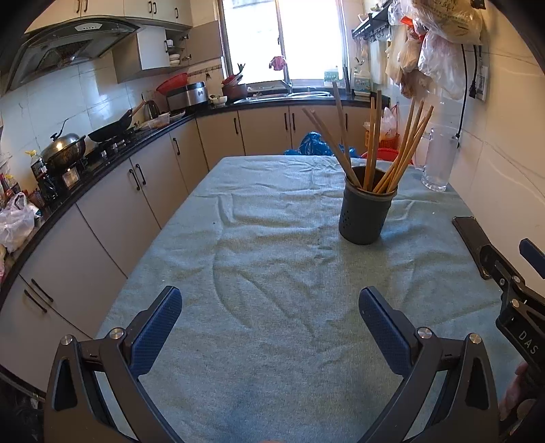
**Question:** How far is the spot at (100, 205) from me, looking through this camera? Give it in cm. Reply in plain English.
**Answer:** About 70.3 cm.

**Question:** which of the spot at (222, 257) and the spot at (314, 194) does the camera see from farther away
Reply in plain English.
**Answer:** The spot at (314, 194) is the more distant one.

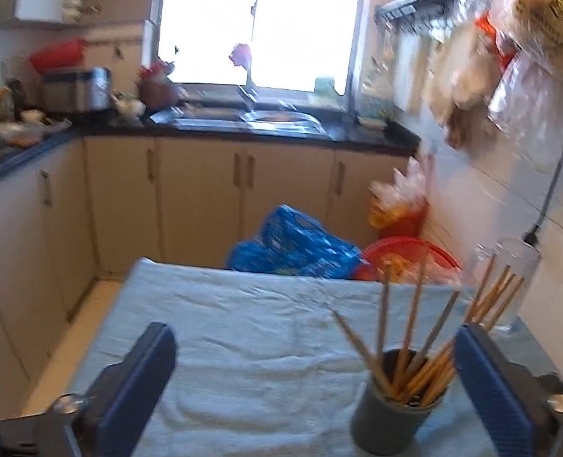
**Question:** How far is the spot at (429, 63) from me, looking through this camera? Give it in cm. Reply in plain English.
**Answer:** About 128.0 cm.

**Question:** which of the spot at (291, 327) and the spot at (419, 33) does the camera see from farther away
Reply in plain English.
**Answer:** The spot at (419, 33) is the more distant one.

